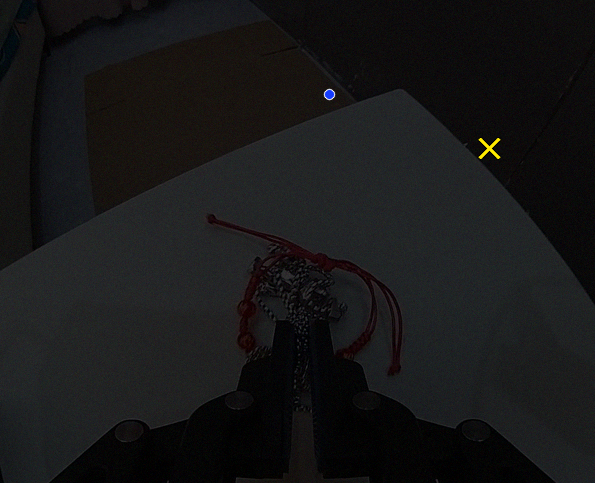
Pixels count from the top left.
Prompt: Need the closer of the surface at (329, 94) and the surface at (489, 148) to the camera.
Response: the surface at (489, 148)

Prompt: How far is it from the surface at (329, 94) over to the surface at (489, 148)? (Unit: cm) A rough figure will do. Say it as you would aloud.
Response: forty-seven centimetres

